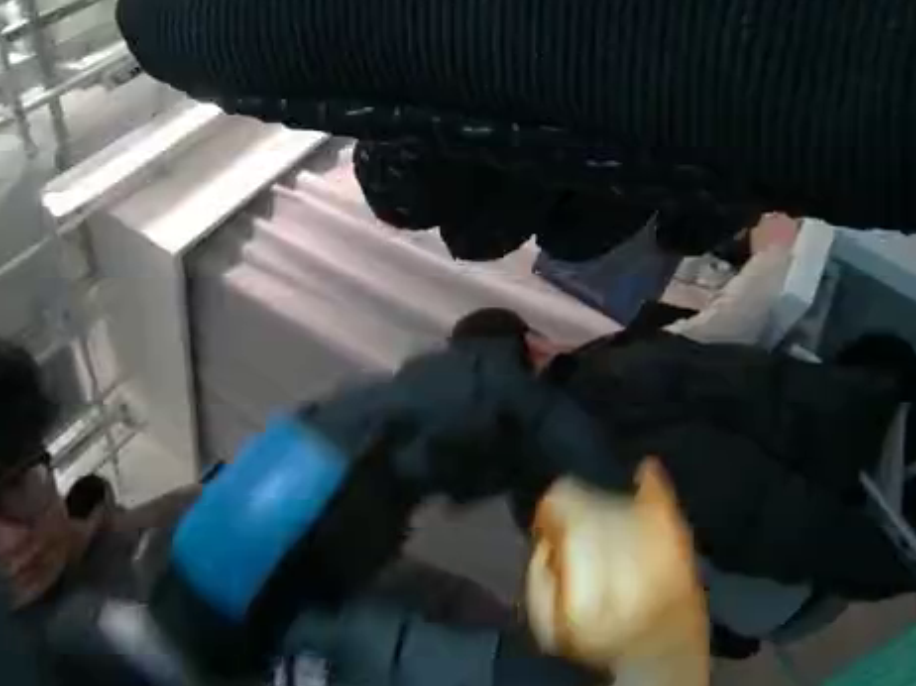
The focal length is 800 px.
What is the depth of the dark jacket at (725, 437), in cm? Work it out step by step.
Physical span ≈ 31.0 cm
Edges: (702, 556), (743, 347)
Span in pixels = √((743 − 702)² + (556 − 347)²) = 213 px
Distance = focal length × physical span / span in pixels = 800 × 31.0 / 213 = 116.4 cm
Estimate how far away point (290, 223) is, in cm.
316.8
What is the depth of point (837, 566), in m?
1.107
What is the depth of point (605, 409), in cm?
125.1
